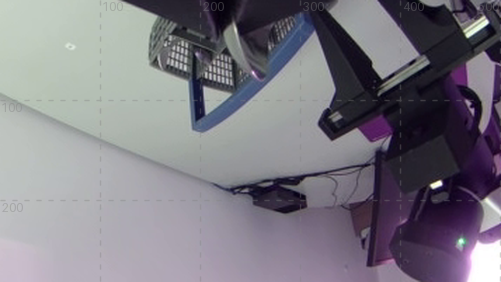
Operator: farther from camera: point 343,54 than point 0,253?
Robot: No.
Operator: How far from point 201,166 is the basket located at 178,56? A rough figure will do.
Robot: Around 583 millimeters.
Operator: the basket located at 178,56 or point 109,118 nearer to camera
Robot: The basket located at 178,56.
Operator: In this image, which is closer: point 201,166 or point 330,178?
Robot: Point 201,166.
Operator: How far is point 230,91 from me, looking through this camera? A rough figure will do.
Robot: Around 483 millimeters.
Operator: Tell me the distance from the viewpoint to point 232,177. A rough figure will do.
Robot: Around 1103 millimeters.
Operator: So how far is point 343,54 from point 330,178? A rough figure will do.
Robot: Around 1066 millimeters.
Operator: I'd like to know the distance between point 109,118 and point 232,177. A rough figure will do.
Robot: Around 507 millimeters.
